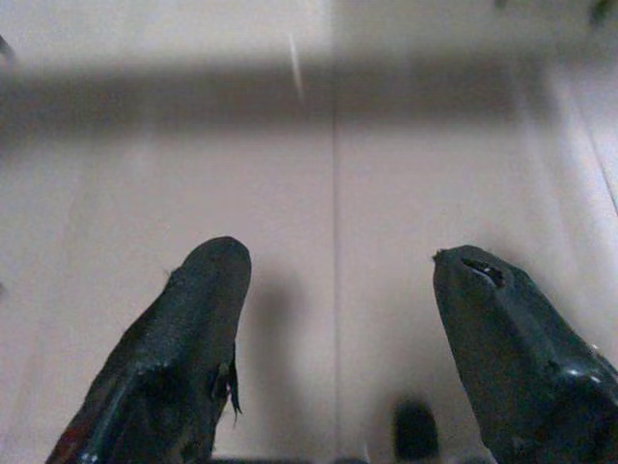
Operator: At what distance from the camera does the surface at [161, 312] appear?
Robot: about 66 millimeters
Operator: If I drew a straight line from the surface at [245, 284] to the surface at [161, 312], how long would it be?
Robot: about 29 millimeters
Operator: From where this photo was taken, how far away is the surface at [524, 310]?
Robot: about 67 millimeters
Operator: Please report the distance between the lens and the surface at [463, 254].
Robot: about 89 millimeters
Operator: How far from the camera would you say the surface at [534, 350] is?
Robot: about 62 millimeters
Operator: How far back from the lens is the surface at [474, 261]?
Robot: about 88 millimeters
